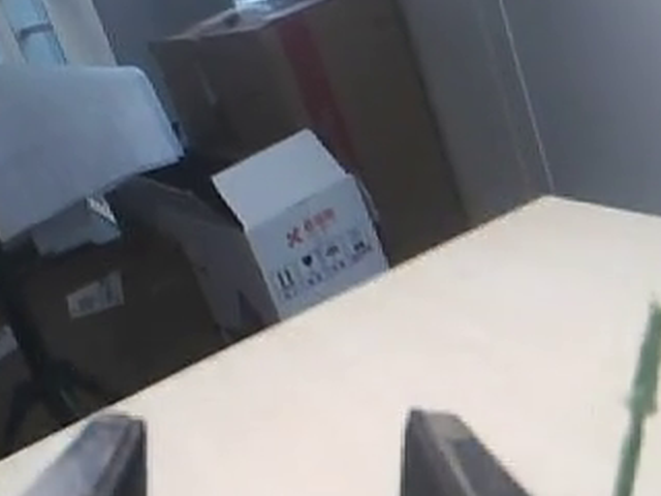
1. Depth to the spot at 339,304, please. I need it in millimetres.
840 millimetres
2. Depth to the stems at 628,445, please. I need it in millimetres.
524 millimetres
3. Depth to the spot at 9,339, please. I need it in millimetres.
2193 millimetres
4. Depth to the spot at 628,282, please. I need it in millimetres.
705 millimetres
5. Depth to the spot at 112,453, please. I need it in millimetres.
102 millimetres
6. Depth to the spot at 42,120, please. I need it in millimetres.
2354 millimetres
